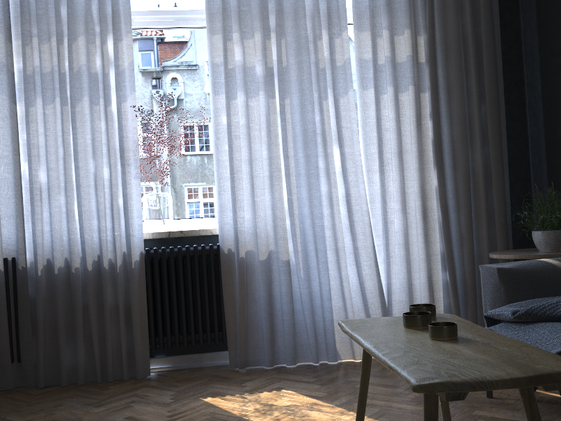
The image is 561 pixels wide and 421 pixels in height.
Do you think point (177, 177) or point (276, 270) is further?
point (177, 177)

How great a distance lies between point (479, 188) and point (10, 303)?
2.85m

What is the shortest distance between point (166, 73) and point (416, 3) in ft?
5.38

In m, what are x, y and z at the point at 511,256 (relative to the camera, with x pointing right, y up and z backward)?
(1.14, -0.23, -3.00)

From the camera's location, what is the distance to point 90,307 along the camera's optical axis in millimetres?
3522

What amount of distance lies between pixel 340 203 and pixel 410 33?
45.1 inches

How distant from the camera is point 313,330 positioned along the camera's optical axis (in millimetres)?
3615

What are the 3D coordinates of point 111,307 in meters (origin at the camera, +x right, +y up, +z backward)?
(-0.97, -0.56, -3.56)

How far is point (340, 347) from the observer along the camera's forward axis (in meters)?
3.65

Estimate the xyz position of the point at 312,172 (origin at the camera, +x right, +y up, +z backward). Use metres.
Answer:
(0.19, 0.22, -3.65)

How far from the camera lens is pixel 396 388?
2.97 meters

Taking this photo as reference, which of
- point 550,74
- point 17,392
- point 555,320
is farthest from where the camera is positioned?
point 550,74

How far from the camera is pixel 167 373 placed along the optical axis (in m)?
3.66

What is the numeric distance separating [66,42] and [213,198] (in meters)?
1.26

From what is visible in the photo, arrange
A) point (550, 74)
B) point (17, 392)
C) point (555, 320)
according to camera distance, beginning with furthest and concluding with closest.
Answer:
point (550, 74)
point (17, 392)
point (555, 320)

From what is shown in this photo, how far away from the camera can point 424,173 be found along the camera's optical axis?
12.3ft

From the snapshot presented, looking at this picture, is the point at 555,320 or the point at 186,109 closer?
the point at 555,320

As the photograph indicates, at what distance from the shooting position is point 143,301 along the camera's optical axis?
3599 mm

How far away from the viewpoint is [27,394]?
11.1 feet

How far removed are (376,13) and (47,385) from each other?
114 inches

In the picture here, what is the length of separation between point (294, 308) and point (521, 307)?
60.1 inches

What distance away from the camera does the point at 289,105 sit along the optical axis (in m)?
3.68
